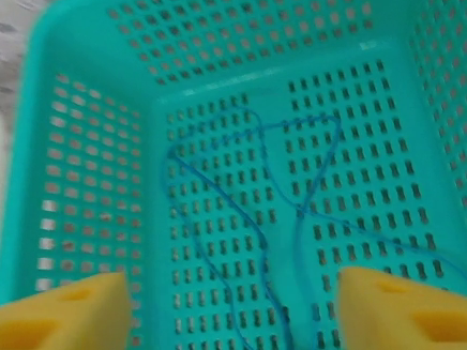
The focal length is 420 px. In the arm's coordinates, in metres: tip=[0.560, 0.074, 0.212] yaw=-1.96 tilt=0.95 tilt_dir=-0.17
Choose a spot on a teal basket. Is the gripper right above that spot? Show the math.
Teal basket: pixel (78, 176)
Where the gripper would land: (321, 324)
Error right in the image ≈ -0.131 m
Error up in the image ≈ 0.085 m
Image right, in the arm's axes = (cos(yaw), sin(yaw)) = (cos(-1.96), sin(-1.96)) = (-0.379, -0.925)
Image up, in the arm's axes = (-sin(yaw), cos(yaw)) = (0.925, -0.379)
Move = error right × image right + error up × image up = -0.131 × (-0.379, -0.925) + 0.085 × (0.925, -0.379) = (0.128, 0.089) m
Target = tip + move = (0.560, 0.074) + (0.128, 0.089) = (0.688, 0.163) m
Distance to move = √(0.128² + 0.089²) = 0.156 m
Lined up (within 0.02 m)? 0.156 ≥ 0.02, so no
